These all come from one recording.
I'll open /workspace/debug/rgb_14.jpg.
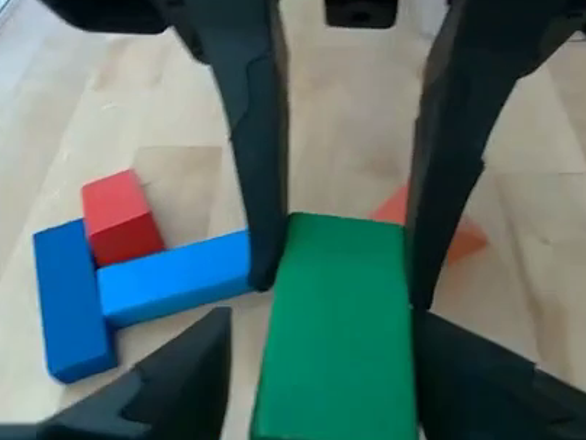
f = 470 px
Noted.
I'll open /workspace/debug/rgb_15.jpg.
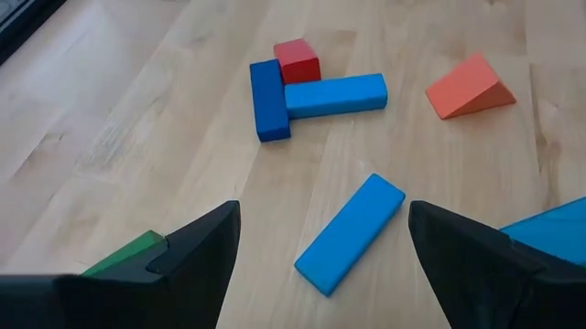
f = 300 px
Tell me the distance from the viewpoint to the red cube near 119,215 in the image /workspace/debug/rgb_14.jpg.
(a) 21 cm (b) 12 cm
(a) 21 cm
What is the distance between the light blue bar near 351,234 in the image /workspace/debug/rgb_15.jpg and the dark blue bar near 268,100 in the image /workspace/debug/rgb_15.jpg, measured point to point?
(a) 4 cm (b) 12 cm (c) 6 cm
(b) 12 cm
